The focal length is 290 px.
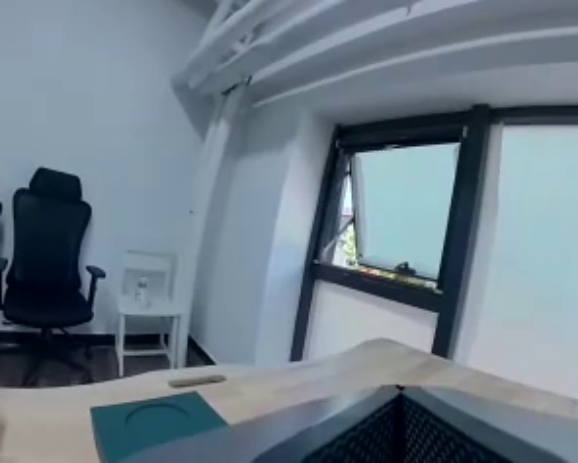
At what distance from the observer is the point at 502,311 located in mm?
950

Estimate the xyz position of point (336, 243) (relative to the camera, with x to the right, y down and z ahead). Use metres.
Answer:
(0.304, 0.076, 1.927)

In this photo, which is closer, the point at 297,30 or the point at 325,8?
the point at 325,8

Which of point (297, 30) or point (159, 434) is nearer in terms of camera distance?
point (159, 434)

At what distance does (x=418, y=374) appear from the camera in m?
0.70

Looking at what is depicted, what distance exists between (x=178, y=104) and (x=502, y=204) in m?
2.37

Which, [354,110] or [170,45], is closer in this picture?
[354,110]

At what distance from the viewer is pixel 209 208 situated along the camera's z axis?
2.48 m

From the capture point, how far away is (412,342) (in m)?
1.26

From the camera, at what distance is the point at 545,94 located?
803 mm

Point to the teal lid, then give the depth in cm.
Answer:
(159, 422), 33.8 cm

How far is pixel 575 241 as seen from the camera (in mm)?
753

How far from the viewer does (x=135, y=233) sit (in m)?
2.27

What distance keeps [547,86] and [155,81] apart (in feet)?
8.21

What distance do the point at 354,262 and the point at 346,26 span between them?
1.40 m

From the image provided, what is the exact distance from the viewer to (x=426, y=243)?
1.50m

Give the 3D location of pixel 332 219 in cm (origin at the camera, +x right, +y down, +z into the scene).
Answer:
(26.6, -7.4, 184.8)

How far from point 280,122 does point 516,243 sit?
1543mm
